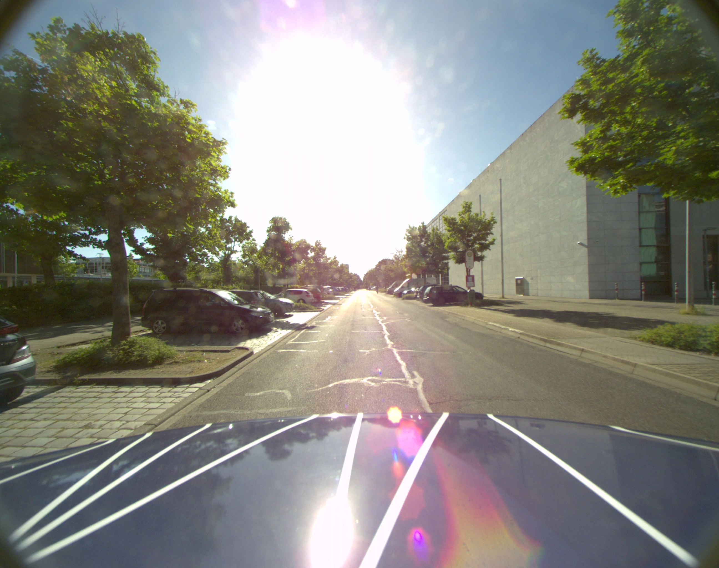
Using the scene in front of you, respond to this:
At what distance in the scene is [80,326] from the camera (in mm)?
10394

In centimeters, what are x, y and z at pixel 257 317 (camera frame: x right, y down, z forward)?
(-361, 107, 884)

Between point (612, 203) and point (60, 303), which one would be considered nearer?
point (60, 303)

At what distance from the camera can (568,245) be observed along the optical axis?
749 inches

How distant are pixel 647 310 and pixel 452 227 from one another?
1029cm

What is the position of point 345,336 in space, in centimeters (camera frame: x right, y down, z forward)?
(-52, 164, 835)

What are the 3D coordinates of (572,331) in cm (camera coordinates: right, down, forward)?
(649, 137, 772)

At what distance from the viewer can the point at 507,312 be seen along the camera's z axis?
13.0 meters

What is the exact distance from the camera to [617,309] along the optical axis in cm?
1221

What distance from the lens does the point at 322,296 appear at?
1028 inches

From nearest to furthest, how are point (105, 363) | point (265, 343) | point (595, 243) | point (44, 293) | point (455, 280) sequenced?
point (105, 363), point (265, 343), point (44, 293), point (595, 243), point (455, 280)

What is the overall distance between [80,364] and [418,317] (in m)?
11.6

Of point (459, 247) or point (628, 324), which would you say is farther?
point (459, 247)

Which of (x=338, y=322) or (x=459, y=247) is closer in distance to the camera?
(x=338, y=322)

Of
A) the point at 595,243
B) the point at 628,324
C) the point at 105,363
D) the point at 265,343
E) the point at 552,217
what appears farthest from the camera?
the point at 552,217

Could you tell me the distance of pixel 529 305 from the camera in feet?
52.1

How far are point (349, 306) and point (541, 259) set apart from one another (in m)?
17.1

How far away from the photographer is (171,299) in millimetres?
8767

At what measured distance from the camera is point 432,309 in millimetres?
16422

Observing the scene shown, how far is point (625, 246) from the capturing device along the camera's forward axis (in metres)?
17.3

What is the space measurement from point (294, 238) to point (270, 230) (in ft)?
8.36

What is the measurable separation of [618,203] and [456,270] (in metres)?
24.6

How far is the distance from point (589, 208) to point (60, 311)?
29685 millimetres
